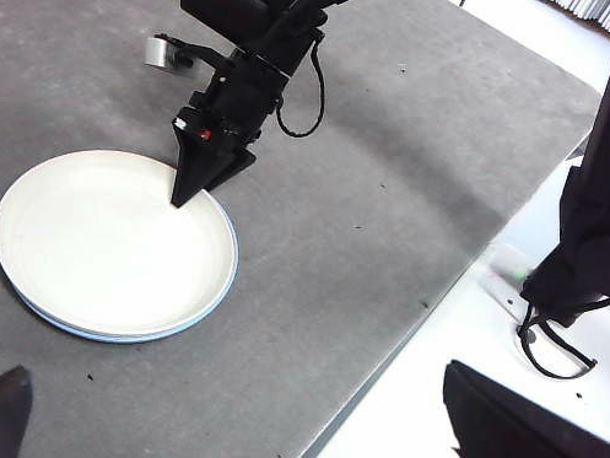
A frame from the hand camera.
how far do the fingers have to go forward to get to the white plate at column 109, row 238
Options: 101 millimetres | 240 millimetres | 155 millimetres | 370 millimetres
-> 370 millimetres
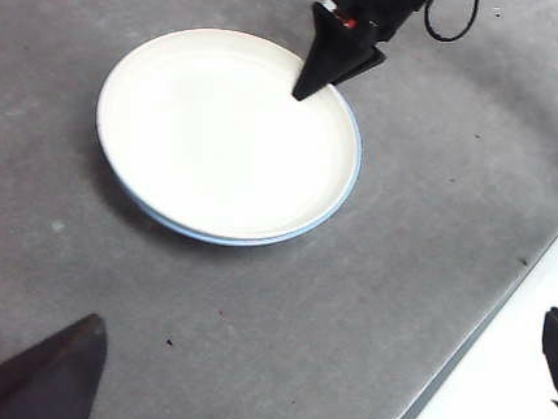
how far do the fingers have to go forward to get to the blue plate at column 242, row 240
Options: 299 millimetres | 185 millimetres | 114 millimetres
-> 299 millimetres
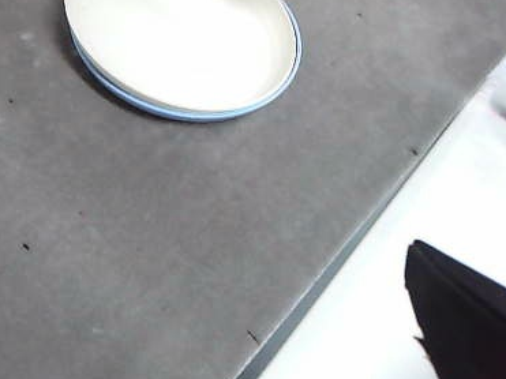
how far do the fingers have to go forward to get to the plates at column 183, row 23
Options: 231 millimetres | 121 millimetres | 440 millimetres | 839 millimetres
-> 440 millimetres
